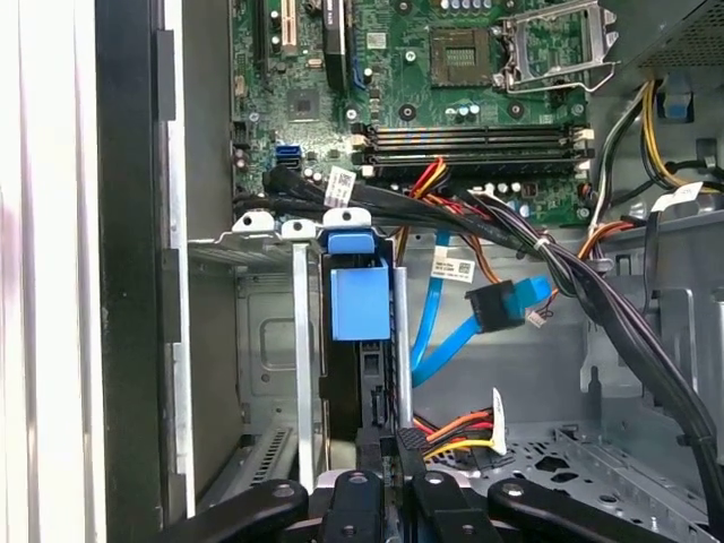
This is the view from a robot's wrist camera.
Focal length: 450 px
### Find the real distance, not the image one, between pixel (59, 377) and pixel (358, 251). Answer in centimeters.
27.9

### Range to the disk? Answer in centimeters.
16.4

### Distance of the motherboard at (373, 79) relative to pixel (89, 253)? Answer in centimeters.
23.7

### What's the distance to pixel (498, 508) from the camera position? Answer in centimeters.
10.8

